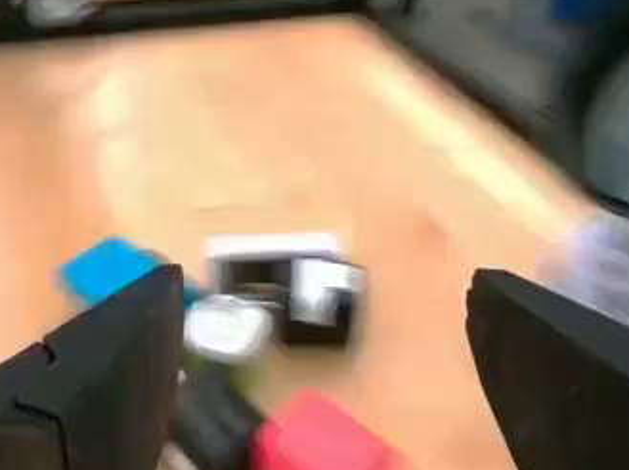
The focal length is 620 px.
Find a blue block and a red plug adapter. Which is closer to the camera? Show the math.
Blue block: at (113, 264), depth ≈ 29.2 cm
Red plug adapter: at (322, 459), depth ≈ 20.8 cm
Compare the depths: 20.8 < 29.2
Closer: red plug adapter
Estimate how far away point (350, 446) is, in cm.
21.3
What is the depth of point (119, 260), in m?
0.294
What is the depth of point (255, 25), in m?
0.641
